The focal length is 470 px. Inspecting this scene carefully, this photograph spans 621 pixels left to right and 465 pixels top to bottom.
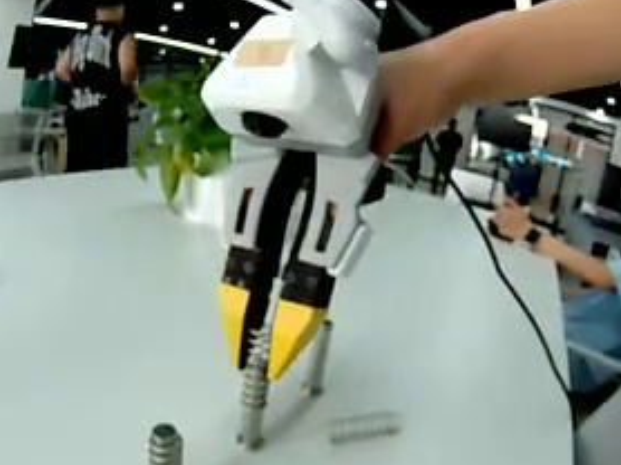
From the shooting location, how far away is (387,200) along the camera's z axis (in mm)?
1460

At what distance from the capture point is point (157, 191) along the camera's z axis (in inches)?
41.24

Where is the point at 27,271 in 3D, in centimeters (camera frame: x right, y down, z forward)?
(-32.6, 3.2, 47.8)

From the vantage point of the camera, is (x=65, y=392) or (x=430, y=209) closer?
(x=65, y=392)

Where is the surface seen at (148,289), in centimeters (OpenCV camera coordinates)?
(-17.4, 5.8, 48.8)

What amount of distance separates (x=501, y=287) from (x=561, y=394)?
0.355m

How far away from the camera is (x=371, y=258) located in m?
0.763

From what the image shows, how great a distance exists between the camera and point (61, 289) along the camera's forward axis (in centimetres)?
45.0

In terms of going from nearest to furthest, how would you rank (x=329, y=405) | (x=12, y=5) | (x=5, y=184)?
(x=329, y=405) → (x=5, y=184) → (x=12, y=5)

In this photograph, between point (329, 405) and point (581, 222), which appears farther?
point (581, 222)

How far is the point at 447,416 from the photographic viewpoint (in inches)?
13.42

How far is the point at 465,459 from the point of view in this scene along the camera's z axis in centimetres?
28.9

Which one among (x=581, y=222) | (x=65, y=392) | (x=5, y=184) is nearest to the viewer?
(x=65, y=392)

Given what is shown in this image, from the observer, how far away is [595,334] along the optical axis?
1.027m

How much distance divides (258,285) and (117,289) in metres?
0.278

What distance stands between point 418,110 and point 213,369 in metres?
0.243

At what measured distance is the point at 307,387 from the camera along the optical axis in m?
0.342

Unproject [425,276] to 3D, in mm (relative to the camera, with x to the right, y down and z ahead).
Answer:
(178, 64, 718)

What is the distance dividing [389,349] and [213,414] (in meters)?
0.204

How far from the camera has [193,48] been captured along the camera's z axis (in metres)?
6.111

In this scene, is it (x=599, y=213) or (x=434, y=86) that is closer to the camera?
(x=434, y=86)

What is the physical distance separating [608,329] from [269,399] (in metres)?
1.044

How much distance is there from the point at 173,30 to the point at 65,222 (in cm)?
626.0
